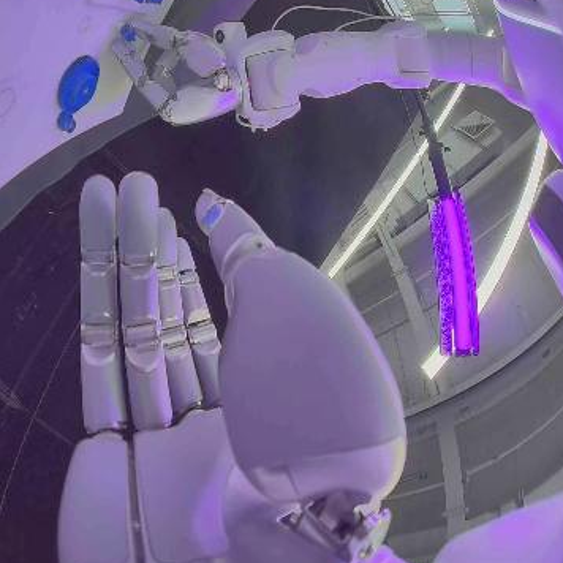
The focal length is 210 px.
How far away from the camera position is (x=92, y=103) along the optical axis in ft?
0.612

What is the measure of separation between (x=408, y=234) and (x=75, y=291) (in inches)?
119.24

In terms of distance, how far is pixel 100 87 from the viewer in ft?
0.591

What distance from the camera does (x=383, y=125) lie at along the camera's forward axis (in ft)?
3.518

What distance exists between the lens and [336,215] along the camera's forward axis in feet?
4.075

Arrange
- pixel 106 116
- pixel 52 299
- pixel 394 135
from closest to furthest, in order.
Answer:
pixel 106 116, pixel 52 299, pixel 394 135

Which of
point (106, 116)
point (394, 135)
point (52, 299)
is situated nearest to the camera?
point (106, 116)

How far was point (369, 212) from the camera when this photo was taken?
273.3 cm

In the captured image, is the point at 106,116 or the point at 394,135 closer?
the point at 106,116

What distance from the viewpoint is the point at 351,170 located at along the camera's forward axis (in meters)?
1.134

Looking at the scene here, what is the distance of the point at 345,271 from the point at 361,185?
1651 mm

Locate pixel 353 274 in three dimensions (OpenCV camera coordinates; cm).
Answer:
(92.4, -7.1, 268.6)

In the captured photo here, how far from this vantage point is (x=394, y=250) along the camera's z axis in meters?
2.197

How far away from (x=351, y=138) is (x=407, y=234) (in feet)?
5.974

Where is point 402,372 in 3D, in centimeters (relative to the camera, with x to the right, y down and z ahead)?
(125.2, 72.7, 195.4)

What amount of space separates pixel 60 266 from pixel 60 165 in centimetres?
54.8

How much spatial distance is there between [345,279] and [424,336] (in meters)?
1.250

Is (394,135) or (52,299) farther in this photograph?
(394,135)

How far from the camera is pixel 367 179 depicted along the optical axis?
3.921 ft

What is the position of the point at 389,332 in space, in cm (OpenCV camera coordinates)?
(118.9, 44.1, 218.0)

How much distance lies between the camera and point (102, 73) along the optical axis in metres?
0.163

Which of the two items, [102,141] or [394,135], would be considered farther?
[394,135]

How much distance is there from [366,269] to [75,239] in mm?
2752
